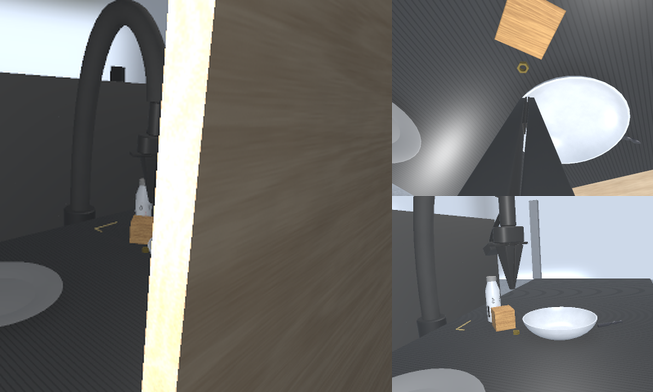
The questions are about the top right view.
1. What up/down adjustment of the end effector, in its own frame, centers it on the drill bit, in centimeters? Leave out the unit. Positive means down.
+18.4
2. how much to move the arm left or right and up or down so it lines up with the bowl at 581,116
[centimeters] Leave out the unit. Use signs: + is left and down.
-9.2, +12.4
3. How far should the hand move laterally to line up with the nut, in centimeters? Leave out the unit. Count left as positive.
+1.4
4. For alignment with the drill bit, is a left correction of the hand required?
no
